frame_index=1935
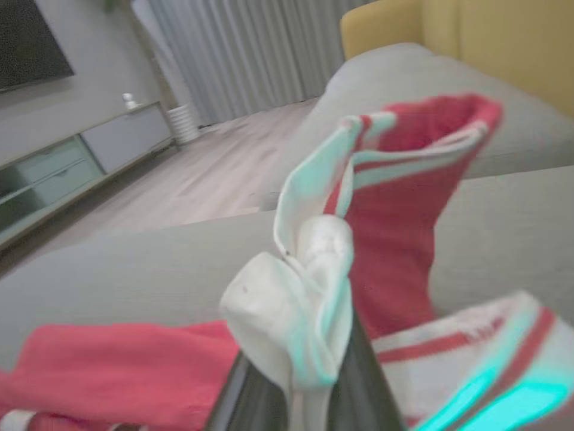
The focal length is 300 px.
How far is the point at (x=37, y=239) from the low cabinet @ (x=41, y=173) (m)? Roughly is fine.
0.4 m
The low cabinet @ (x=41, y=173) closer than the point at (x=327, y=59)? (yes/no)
yes
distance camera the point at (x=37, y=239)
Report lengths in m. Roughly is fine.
2.0 m
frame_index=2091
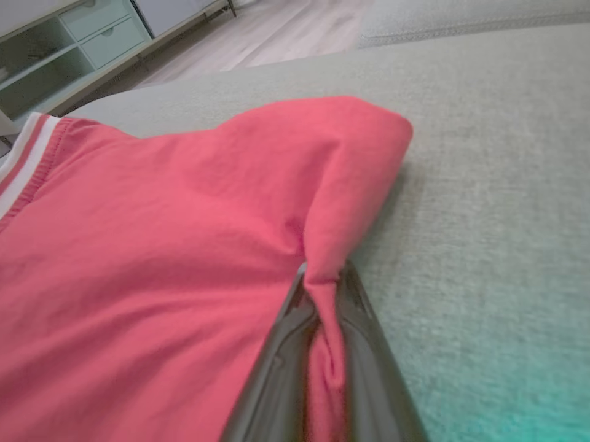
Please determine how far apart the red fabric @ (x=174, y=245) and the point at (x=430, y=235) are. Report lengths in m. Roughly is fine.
0.1 m
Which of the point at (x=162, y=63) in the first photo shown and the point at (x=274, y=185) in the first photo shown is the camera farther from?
the point at (x=162, y=63) in the first photo shown
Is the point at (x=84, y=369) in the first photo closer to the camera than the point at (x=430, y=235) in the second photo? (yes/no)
no
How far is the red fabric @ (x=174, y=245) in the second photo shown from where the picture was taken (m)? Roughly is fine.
0.1 m
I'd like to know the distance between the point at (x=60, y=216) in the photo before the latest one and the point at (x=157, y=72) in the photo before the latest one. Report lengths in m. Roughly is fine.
1.7 m
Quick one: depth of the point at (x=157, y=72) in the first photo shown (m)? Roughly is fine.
3.1 m
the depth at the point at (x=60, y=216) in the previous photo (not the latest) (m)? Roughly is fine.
2.3 m
